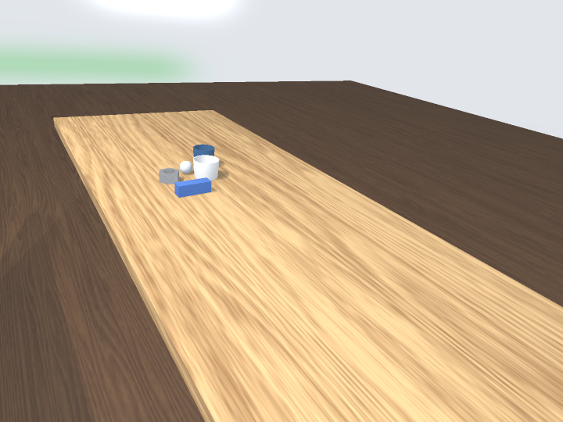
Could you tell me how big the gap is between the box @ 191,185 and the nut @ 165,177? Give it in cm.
5 cm
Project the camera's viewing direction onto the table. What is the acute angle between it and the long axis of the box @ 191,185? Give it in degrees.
53 degrees
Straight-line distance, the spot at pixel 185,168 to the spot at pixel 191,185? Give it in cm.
11 cm
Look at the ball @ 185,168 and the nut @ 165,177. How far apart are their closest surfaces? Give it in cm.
2 cm
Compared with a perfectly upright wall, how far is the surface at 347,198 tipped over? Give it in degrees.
90 degrees
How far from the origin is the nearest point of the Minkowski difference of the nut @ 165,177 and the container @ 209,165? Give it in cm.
3 cm
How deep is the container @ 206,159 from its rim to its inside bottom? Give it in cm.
3 cm
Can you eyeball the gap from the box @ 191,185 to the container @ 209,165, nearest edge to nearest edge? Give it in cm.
4 cm
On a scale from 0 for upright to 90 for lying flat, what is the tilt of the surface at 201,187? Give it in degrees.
0 degrees
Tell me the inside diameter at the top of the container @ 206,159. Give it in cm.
5 cm
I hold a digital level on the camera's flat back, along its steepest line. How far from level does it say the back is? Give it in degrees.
64 degrees
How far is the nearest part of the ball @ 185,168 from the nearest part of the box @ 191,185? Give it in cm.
8 cm
